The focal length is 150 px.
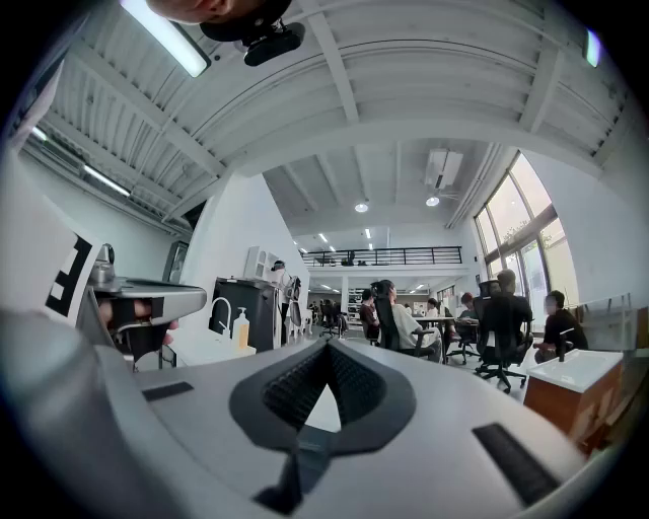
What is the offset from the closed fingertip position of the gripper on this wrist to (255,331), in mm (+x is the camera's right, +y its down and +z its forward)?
(-675, 588, 1166)

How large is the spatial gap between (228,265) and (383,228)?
662.0 cm

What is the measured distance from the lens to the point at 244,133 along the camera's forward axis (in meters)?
1.31

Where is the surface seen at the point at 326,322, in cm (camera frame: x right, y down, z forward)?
(-6.9, 173.5, 426.6)

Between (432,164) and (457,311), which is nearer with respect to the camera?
(432,164)

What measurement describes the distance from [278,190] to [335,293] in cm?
573.8

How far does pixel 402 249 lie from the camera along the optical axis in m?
6.45

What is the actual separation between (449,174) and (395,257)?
12.974 feet

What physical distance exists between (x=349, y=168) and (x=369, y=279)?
4.79 meters

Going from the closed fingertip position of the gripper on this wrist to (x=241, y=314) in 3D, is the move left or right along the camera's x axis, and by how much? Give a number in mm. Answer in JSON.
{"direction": "left", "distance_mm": 592}

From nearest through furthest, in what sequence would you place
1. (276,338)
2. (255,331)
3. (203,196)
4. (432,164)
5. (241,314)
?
(241,314)
(255,331)
(276,338)
(203,196)
(432,164)

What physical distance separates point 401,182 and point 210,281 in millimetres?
6931

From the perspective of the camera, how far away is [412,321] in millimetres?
1306

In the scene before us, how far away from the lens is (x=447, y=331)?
187.8 cm

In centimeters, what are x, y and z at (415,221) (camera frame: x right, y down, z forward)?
(400.6, -192.8, 637.4)

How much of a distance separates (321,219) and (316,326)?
5120 mm

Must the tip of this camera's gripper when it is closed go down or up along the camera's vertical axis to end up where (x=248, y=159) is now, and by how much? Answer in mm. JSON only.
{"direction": "up", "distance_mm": 1277}

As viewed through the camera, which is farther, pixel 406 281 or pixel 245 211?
pixel 406 281

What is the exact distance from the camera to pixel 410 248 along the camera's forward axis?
20.607 ft

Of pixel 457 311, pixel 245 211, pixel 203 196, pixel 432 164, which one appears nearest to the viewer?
pixel 203 196

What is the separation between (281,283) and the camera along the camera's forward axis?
11.125 feet

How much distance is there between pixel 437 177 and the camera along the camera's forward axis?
13.689 ft

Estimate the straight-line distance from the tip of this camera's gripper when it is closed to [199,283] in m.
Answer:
1.60

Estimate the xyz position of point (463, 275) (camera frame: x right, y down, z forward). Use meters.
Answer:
(5.770, 0.511, 5.244)

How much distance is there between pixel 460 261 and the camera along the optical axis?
5.53m

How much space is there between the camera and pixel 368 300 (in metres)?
2.37

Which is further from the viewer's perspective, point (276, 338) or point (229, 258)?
point (229, 258)
